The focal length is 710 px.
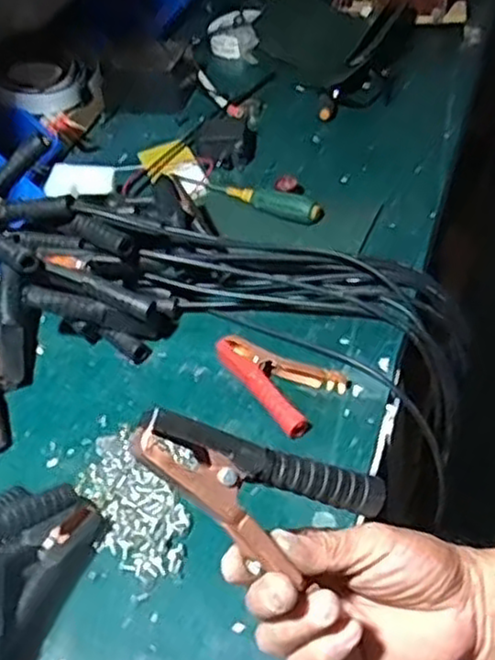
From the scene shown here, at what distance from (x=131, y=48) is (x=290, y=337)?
68.7cm

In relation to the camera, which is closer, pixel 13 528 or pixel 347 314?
pixel 13 528

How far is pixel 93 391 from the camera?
759 mm

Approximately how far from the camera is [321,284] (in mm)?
786

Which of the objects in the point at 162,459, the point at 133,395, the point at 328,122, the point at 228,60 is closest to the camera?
the point at 162,459

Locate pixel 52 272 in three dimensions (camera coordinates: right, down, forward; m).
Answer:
(-0.200, -0.057, 0.758)

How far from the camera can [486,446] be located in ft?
4.761

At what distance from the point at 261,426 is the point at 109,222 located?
10.79 inches

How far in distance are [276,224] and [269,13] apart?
0.604 meters

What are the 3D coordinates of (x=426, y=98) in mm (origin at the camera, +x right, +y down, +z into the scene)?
(263, -333, 1053)

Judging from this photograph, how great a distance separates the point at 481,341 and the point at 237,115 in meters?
0.870

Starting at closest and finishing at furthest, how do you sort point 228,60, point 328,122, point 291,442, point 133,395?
1. point 291,442
2. point 133,395
3. point 328,122
4. point 228,60

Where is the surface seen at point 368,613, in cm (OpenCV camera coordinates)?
(6.8, 15.7, 38.0)

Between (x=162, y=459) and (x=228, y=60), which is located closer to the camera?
(x=162, y=459)

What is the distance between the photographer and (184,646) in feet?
1.806

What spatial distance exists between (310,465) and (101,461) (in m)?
0.370

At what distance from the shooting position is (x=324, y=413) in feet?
2.276

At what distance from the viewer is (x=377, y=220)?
0.900m

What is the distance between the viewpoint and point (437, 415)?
2.650ft

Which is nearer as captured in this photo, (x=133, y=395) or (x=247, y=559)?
(x=247, y=559)

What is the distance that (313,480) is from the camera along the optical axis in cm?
36.5

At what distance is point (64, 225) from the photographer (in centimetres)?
79.0

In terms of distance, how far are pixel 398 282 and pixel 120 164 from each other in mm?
463
